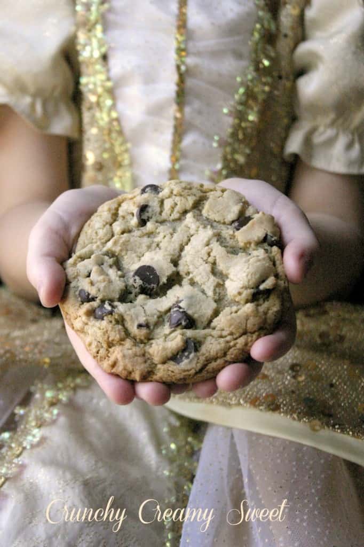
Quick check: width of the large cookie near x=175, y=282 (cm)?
10 cm
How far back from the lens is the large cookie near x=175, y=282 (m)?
0.34 m
